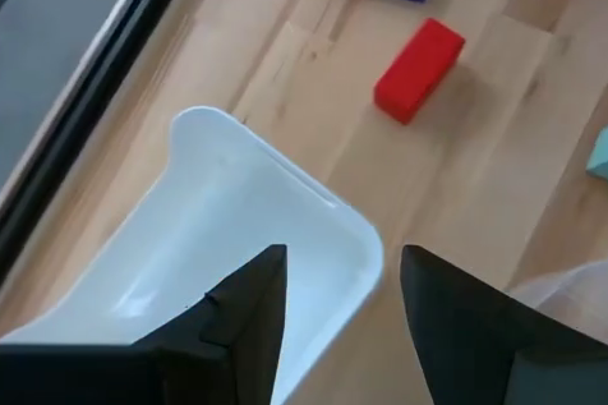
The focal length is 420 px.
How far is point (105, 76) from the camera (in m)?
0.319
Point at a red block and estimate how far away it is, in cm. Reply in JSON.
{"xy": [428, 56], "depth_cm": 26.5}
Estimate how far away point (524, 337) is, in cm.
6.2
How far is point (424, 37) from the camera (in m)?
0.267
